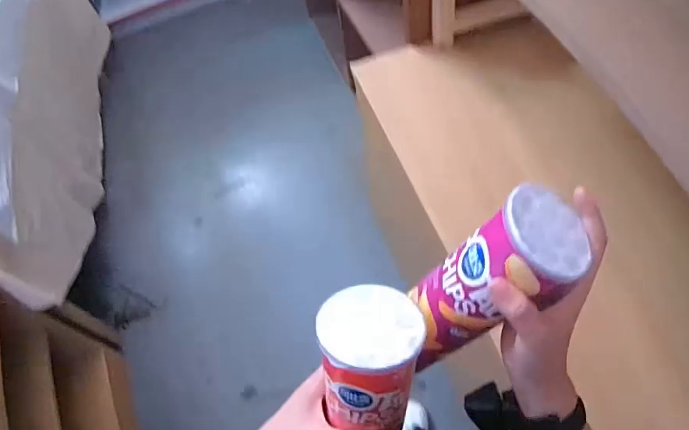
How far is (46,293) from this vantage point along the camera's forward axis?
106.1cm

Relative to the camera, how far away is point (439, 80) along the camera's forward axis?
0.923 metres

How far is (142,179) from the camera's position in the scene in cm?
172.0

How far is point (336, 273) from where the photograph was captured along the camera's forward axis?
144.9 centimetres

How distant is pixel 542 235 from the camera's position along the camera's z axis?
0.919ft

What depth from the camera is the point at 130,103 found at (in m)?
1.918

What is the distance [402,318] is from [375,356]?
0.034 m

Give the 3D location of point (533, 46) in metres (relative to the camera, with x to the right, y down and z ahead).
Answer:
(0.398, -0.351, 0.911)

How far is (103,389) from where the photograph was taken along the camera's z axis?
1215mm

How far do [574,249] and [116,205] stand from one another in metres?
1.662

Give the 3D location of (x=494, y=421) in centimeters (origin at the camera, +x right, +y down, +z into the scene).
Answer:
(12.5, 18.2, 37.5)

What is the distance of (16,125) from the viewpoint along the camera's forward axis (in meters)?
1.136

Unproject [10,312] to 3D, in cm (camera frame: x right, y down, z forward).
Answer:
(-78.6, 25.5, 91.5)

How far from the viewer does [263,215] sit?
1.563 metres

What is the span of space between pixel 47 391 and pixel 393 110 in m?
1.051

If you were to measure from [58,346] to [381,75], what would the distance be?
1069 mm
